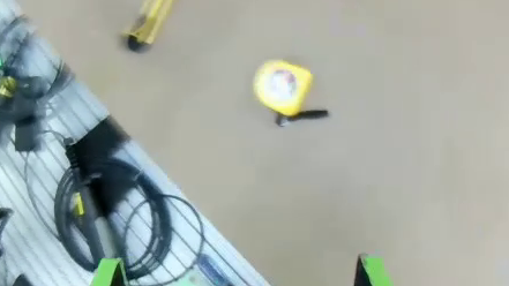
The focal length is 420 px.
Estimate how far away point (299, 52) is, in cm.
51.2
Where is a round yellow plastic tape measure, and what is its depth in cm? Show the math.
Pixel: (281, 82)
Edges: (255, 75), (305, 96)
Span in the image = √((305 − 255)² + (96 − 75)²) = 54 px
Actual span ≈ 6.6 cm
Distance from the camera = focal length × actual span ÷ span in the image = 420 × 6.6 ÷ 54 = 51.3 cm
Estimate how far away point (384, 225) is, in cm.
47.8
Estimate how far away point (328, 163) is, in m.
0.499
